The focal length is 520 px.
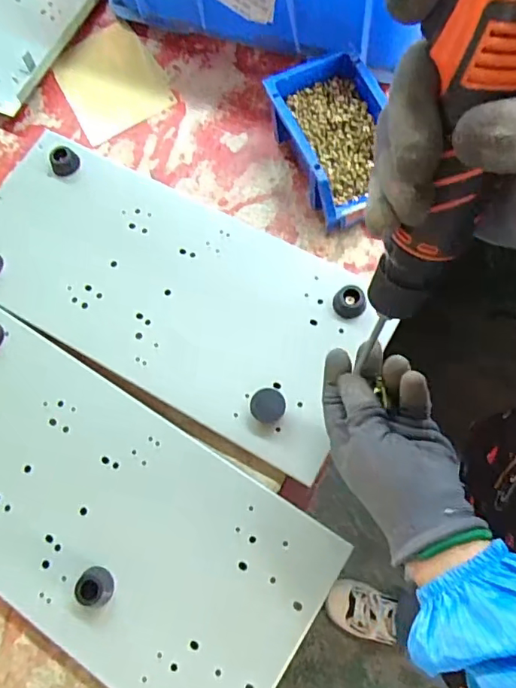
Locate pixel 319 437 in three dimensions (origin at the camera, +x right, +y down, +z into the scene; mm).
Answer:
(55, 84, 469)

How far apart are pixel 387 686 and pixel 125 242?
3.578 feet

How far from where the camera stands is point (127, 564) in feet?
1.466

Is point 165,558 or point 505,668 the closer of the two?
point 505,668

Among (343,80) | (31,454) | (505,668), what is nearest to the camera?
(505,668)

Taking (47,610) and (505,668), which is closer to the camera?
(505,668)

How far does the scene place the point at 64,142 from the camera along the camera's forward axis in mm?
576

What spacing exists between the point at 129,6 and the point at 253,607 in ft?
2.223

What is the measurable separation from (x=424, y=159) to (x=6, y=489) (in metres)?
0.447

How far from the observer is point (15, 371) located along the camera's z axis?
19.86 inches

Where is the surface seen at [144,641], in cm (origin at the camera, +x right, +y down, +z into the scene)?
(-9.3, 24.5, 42.9)

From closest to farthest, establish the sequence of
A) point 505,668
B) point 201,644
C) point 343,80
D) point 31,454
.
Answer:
point 505,668 < point 201,644 < point 31,454 < point 343,80

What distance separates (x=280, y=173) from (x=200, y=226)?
0.113 metres

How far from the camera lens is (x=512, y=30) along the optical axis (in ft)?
0.571

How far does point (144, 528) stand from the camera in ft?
1.486

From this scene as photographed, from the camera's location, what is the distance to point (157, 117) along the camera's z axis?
0.608 meters

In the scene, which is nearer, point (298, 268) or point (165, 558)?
point (165, 558)

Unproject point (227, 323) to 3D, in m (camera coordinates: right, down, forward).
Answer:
(-0.030, -0.020, 0.509)

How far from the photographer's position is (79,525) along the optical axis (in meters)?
0.460

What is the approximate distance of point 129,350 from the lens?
50.4 centimetres

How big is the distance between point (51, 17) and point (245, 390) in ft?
1.793

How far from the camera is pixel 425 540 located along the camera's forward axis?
0.330m

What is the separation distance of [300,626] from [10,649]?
0.254 metres
